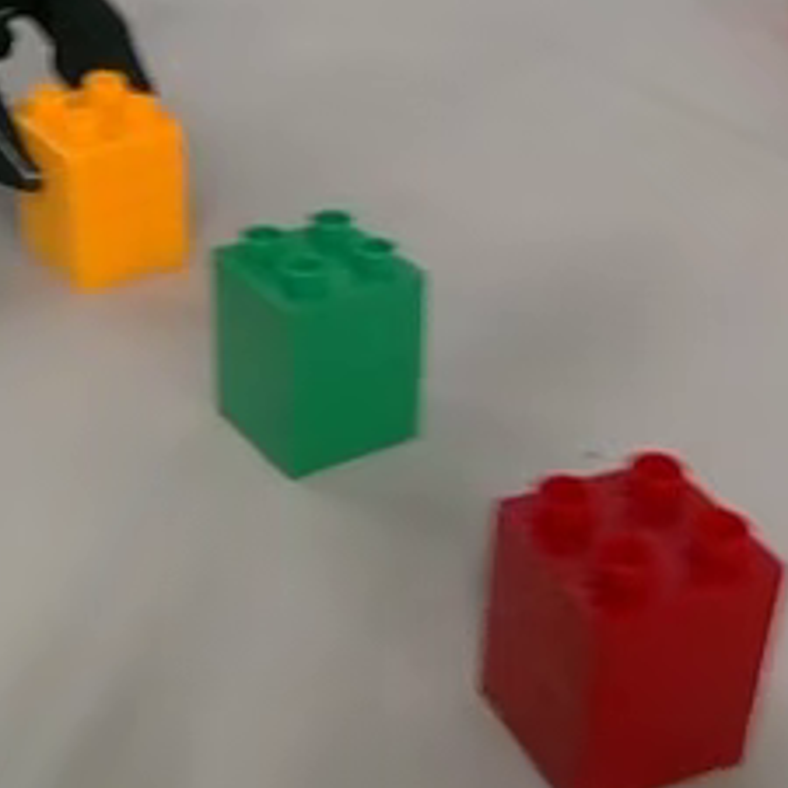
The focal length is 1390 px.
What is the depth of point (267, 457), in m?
0.288
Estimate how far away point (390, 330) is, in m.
0.274
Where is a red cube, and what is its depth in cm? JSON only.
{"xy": [632, 590], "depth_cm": 19.0}
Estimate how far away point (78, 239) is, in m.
0.342
